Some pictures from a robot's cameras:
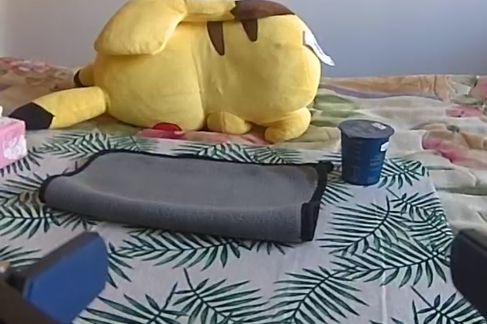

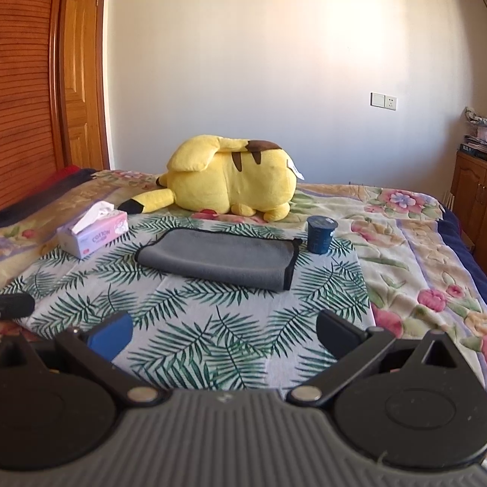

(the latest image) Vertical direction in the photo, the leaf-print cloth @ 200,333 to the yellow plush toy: up.
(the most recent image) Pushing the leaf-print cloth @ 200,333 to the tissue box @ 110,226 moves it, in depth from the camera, farther
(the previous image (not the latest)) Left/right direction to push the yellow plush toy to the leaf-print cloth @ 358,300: right.
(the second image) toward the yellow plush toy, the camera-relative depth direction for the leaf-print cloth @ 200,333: farther
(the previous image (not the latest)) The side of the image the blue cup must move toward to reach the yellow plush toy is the left.
